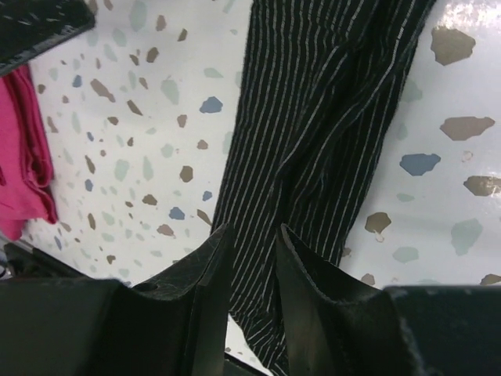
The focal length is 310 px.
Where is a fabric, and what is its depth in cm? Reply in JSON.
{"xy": [327, 63], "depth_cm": 14.7}
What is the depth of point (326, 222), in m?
0.183
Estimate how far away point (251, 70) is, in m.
0.176
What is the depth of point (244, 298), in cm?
22.9
